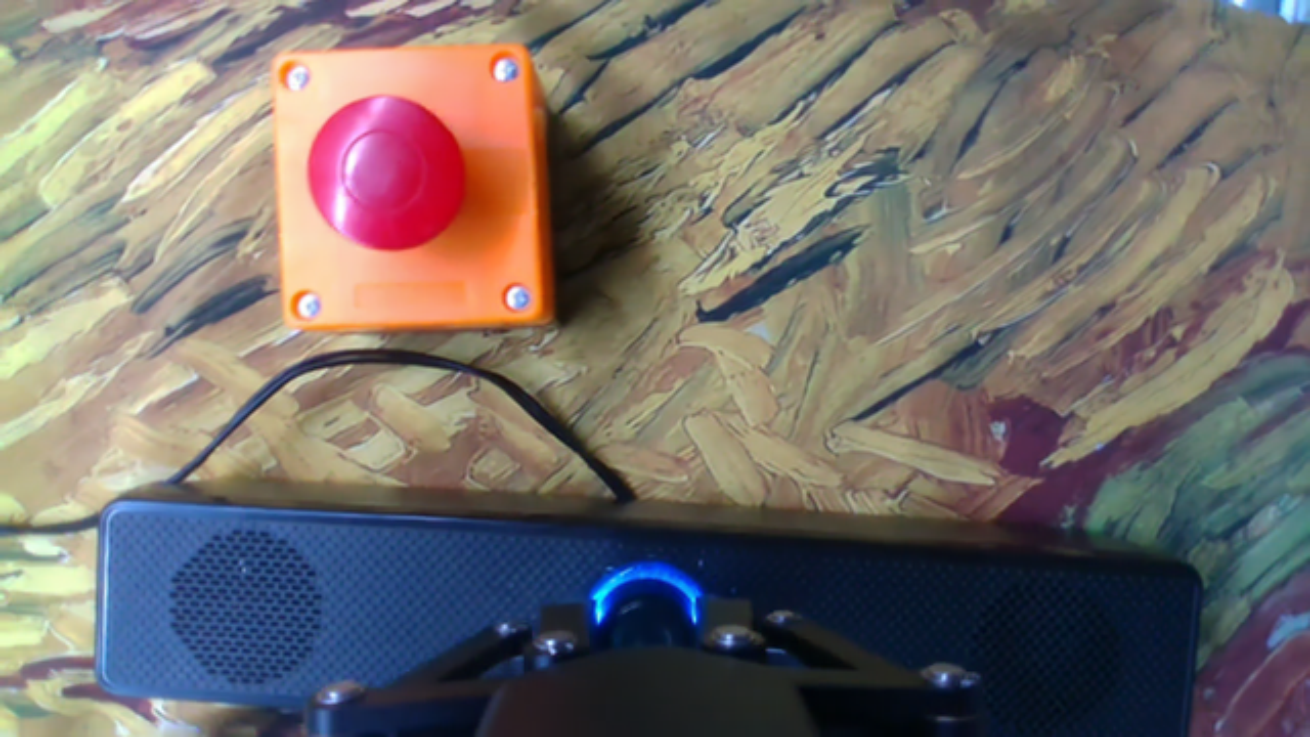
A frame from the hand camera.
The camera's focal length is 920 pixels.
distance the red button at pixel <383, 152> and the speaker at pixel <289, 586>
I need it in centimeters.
Close to 12.8 cm.

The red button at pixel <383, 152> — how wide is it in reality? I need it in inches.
Probably around 1.5 in.

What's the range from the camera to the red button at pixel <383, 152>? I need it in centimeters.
Looks like 23.4 cm.

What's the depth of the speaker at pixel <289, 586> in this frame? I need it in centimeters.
26.8 cm from the camera.

